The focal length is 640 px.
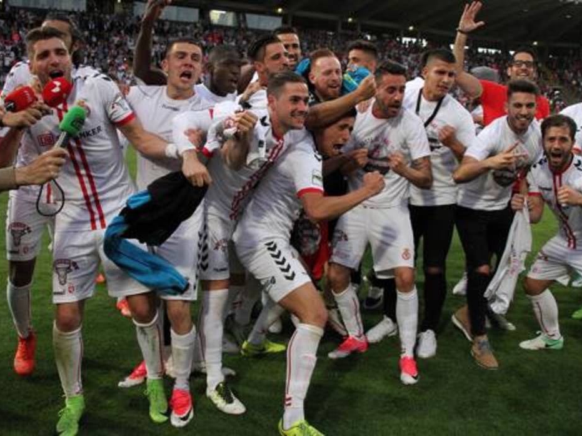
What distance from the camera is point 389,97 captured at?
200 inches

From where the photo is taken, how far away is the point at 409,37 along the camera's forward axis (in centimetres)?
5428

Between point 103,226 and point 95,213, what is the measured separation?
0.31 feet

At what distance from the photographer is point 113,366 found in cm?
496

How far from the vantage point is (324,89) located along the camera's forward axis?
522 centimetres

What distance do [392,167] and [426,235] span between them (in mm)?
1192

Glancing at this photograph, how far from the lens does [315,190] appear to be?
404 cm

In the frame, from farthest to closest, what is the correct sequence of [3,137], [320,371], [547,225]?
[547,225] > [320,371] > [3,137]

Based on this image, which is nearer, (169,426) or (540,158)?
(169,426)

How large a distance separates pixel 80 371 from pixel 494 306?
3873 mm

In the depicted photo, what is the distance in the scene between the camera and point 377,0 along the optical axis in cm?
4557

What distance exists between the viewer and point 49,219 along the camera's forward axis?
4.94 metres

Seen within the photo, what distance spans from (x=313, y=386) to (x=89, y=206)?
2055 millimetres

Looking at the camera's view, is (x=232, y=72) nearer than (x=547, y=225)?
Yes

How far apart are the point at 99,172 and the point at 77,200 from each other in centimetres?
22

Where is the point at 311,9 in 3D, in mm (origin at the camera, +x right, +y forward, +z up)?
(1437, 45634, 14926)

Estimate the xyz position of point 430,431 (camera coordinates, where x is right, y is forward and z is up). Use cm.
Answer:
(88, 403, -135)

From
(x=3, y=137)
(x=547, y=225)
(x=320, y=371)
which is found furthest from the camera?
(x=547, y=225)

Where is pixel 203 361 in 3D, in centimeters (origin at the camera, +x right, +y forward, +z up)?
(-66, 487, -109)

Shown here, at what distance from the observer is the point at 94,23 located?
36.3 meters

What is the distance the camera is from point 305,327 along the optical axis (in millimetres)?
3917

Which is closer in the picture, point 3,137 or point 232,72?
point 3,137

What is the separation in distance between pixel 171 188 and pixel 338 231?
1.89m
